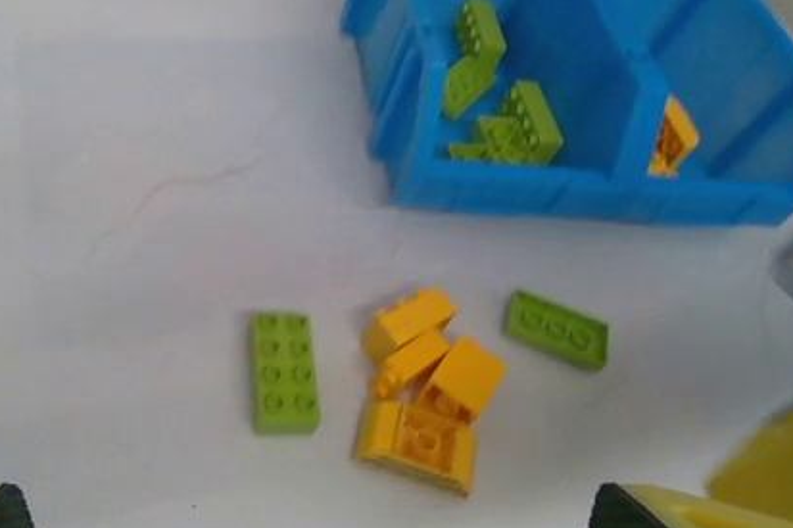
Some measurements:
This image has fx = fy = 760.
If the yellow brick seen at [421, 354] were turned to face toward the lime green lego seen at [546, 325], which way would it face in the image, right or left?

right

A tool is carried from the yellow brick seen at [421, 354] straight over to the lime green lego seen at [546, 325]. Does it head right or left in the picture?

right

